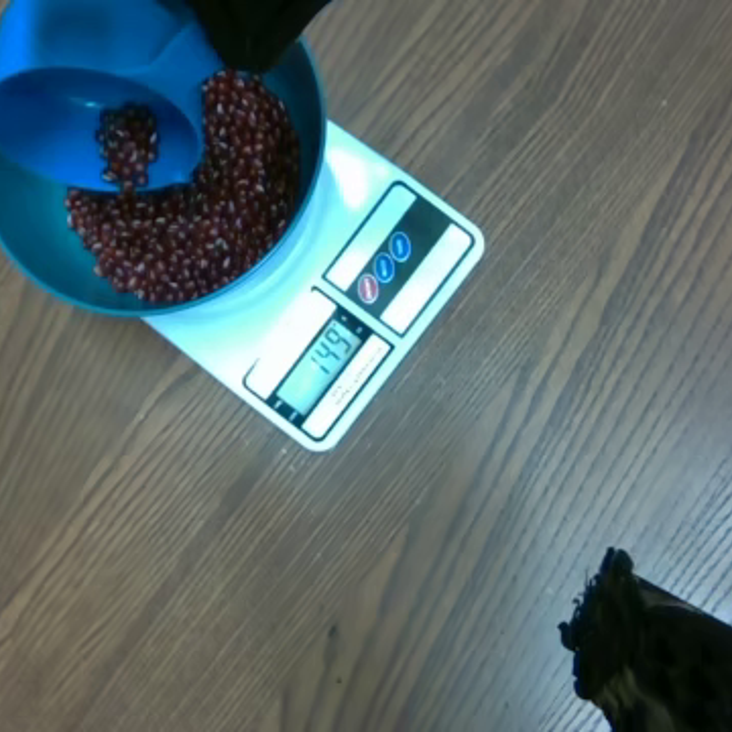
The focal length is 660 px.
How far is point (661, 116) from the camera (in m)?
0.361
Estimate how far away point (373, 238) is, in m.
0.361
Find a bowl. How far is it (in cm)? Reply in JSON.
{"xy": [23, 200], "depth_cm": 33.1}
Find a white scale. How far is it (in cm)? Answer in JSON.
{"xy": [303, 338], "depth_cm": 36.4}
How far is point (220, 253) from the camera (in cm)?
33.5
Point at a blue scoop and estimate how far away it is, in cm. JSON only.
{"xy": [90, 57], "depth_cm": 22.6}
